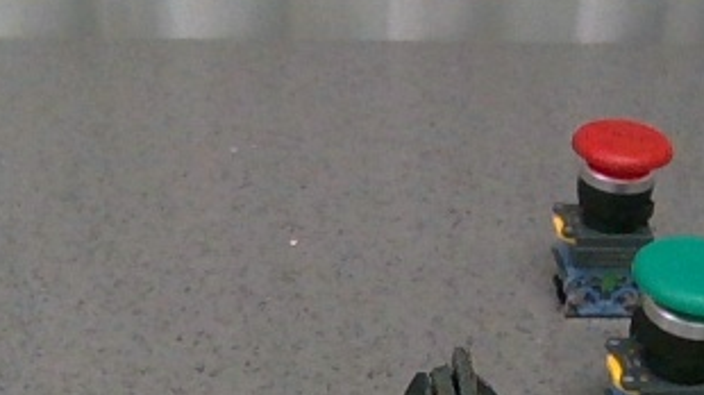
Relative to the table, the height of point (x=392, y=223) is 0 mm.
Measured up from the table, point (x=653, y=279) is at 73 mm.
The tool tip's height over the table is 156 mm.
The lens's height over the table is 224 mm.
